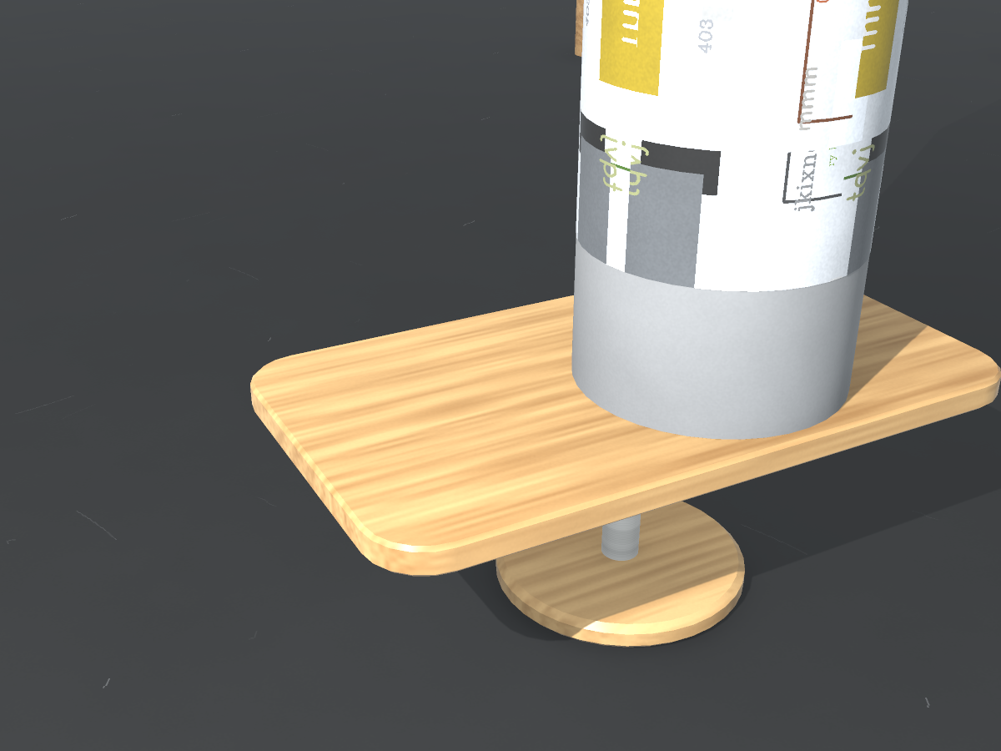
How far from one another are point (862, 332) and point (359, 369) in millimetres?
150

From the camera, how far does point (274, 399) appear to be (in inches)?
12.61

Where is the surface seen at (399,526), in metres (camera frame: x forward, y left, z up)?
(0.267, 0.022, -0.033)

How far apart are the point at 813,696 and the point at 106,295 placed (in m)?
0.377

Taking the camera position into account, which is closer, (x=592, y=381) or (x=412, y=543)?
(x=412, y=543)

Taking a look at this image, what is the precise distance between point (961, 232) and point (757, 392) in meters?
0.397

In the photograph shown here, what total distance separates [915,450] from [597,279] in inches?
7.39

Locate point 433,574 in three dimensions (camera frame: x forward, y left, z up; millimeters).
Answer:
(263, 15, -43)

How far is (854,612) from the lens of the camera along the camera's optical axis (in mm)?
351

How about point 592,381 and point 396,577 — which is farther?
point 396,577

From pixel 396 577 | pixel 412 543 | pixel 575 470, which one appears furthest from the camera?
pixel 396 577

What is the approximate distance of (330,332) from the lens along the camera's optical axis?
20.60 inches

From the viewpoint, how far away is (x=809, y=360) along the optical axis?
0.298 metres

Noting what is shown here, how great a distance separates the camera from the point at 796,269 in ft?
0.930

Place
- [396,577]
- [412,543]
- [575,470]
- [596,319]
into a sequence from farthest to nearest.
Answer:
1. [396,577]
2. [596,319]
3. [575,470]
4. [412,543]

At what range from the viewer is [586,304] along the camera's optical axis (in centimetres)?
31.3

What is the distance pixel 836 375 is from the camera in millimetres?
307

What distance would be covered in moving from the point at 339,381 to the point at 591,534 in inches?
3.79

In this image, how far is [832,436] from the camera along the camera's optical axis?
0.307 metres

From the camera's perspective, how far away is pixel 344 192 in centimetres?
69.6

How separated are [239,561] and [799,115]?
214 millimetres

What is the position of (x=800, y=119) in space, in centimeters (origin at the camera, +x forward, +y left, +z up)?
(26.7, -6.6, 5.6)
